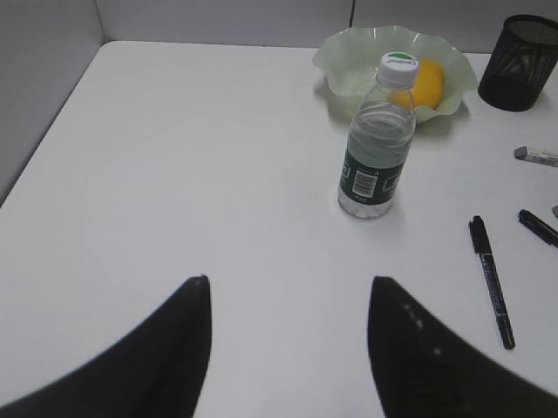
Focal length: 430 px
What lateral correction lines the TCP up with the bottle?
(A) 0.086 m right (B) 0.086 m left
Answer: (A) 0.086 m right
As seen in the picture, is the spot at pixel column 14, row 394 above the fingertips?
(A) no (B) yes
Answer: (A) no
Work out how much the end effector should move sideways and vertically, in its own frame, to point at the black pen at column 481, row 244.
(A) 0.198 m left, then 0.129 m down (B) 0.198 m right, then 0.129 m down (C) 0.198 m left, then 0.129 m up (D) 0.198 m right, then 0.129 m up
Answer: (B) 0.198 m right, then 0.129 m down
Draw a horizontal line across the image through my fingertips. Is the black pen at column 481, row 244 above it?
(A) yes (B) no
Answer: (A) yes
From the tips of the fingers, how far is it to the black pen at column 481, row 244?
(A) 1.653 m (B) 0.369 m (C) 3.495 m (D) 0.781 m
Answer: (B) 0.369 m
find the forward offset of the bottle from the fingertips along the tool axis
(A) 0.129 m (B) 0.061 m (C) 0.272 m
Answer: (C) 0.272 m
